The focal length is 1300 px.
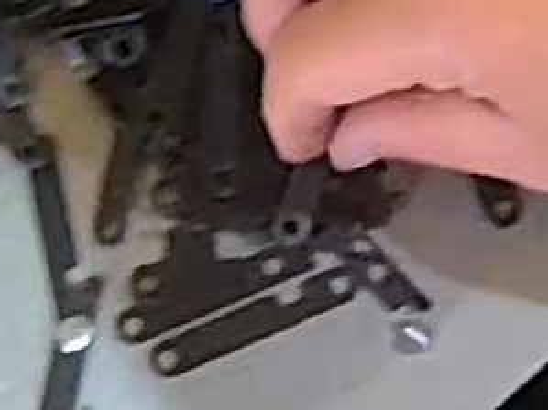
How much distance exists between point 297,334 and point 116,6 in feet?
0.298

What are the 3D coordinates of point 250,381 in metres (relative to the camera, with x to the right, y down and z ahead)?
(-0.006, 0.042, 0.312)

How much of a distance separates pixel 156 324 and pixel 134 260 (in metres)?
0.016

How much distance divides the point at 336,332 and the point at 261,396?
2.3cm

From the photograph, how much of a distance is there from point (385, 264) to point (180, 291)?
0.049m

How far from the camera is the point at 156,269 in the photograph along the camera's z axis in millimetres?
313

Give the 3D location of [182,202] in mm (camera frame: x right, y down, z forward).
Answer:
(-22, -1, 314)

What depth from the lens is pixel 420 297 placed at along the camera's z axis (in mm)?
317

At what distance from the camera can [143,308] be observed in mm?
311

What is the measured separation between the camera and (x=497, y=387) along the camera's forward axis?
319 mm

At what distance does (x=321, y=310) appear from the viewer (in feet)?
1.035

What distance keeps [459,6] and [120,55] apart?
0.326 feet

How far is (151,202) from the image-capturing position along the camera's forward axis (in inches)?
12.35

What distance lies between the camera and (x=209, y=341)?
0.312 meters

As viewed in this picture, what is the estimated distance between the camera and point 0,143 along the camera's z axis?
1.013 ft

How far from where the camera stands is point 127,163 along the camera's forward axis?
1.031ft

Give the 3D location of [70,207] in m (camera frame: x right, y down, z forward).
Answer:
(-0.049, 0.001, 0.313)

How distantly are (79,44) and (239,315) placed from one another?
7.6cm
